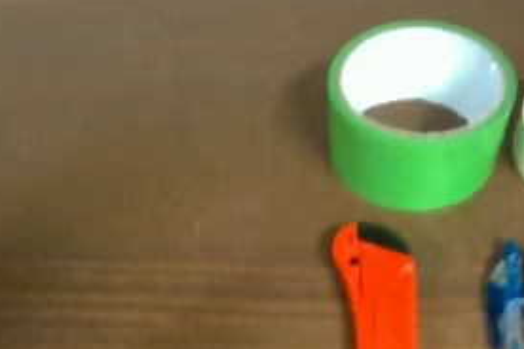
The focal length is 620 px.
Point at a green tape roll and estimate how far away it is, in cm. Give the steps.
Location: (414, 59)
Opposite edges: (422, 21), (422, 209)
Size in pixels = 209 − 21 = 188 px
Physical size ≈ 10.1 cm
Depth = focal length × physical size ÷ size in pixels = 620 × 10.1 ÷ 188 = 33.3 cm
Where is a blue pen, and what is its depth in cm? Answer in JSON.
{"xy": [507, 279], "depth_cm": 27.9}
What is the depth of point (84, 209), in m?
0.342
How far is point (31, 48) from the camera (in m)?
0.433
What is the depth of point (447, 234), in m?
0.306
